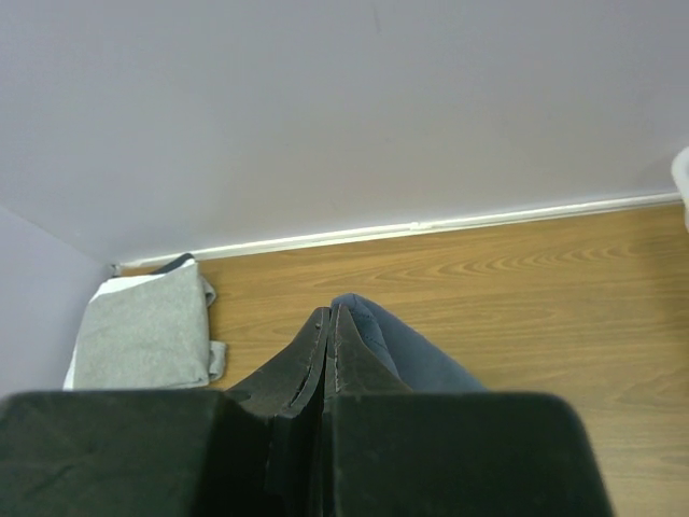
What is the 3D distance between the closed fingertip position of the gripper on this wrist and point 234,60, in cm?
36.1

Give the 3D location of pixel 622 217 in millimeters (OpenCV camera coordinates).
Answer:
(361, -58, 550)

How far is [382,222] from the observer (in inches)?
25.89

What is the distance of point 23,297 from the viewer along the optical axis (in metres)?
0.696

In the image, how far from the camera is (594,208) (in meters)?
0.571

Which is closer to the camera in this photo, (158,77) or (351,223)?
(158,77)

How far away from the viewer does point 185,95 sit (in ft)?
1.509

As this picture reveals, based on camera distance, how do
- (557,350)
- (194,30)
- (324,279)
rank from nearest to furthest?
1. (194,30)
2. (557,350)
3. (324,279)

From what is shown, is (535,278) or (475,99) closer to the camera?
(475,99)

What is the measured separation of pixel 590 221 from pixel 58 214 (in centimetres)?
81.4

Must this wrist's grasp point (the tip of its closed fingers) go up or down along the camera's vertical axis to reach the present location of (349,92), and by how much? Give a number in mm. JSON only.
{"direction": "up", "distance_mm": 196}

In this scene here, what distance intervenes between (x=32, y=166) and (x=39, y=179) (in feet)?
0.098

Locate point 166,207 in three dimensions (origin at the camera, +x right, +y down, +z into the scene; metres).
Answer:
(-0.280, -0.084, 0.658)

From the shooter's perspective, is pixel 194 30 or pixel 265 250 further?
pixel 265 250

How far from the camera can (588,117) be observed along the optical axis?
0.454 m

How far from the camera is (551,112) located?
1.474ft

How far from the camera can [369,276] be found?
24.93 inches

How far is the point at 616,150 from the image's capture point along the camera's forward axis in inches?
19.41

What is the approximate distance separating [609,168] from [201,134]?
1.643ft

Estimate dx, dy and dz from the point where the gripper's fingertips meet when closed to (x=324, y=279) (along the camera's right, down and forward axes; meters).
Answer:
(-0.029, 0.008, 0.507)

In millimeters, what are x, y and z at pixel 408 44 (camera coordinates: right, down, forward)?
(57, -201, 391)

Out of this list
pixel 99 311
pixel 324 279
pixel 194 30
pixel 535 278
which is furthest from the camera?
pixel 99 311

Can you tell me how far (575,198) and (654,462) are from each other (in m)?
0.325

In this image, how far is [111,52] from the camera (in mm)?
415

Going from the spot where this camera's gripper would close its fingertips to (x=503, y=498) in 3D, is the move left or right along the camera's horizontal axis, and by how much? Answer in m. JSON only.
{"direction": "right", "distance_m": 0.016}

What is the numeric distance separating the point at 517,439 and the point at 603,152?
566mm
